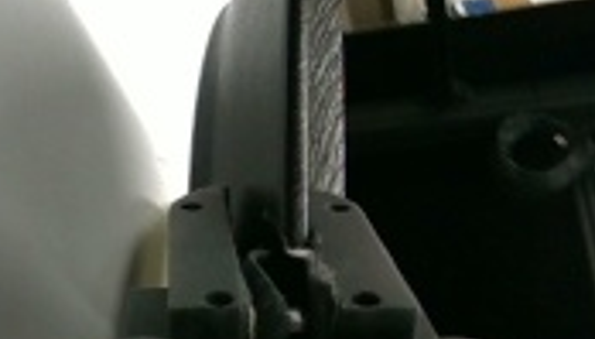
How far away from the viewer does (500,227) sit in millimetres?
1532

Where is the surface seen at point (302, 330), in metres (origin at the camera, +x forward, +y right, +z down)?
(0.088, 0.000, 0.019)

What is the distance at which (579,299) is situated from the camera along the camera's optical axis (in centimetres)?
147.0

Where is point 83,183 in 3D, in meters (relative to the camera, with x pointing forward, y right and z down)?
(0.250, -0.074, 0.005)

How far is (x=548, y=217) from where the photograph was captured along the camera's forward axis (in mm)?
1534

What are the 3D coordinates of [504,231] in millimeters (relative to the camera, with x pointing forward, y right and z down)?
(1529, 401, 124)

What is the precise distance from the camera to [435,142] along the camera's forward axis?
5.182 feet

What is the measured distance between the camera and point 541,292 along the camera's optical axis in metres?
1.479

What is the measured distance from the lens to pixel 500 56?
5.629 ft

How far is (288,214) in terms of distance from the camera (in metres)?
0.100

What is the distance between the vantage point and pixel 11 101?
0.211 meters

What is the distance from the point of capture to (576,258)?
1501mm
